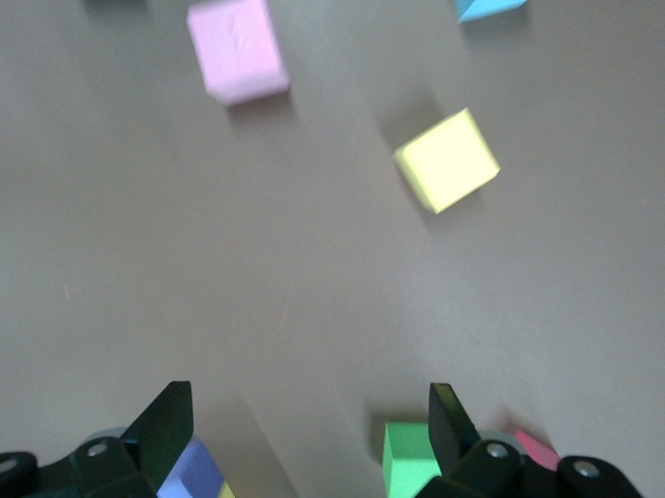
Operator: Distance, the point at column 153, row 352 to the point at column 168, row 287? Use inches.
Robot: The vector from the point at column 153, row 352 to the point at column 168, row 287 has a length of 3.1 in.
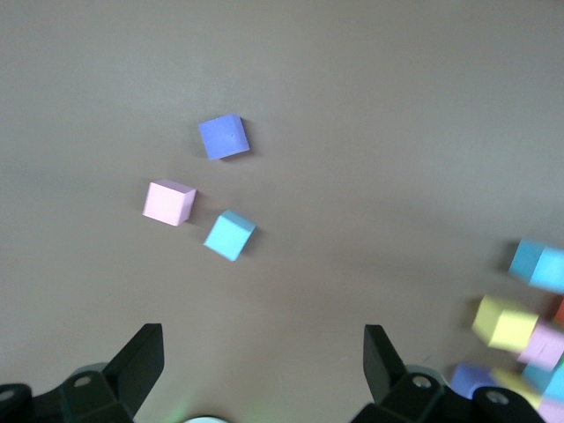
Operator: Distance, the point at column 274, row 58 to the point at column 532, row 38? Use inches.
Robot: The vector from the point at column 274, row 58 to the point at column 532, row 38 has a length of 16.4 in.
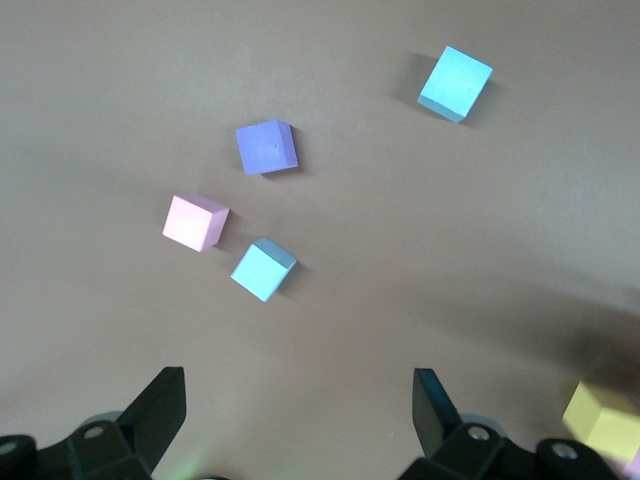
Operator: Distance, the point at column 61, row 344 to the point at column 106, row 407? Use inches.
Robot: The vector from the point at column 61, row 344 to the point at column 106, row 407 has a length of 5.5 in.
